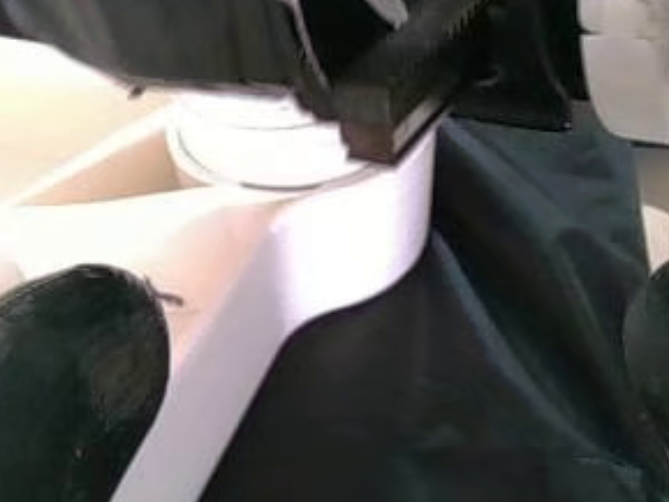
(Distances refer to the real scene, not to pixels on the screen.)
### Give an estimate of the distance between the spot at pixel x=663, y=100 and the spot at pixel x=443, y=385.
9.0cm

### depth of the spot at pixel x=556, y=477
17.5cm

### What's the distance from my viewpoint to the spot at pixel x=663, y=100?
11.6cm

### At what distance from the camera does the spot at pixel x=366, y=486 appear?
17.8cm

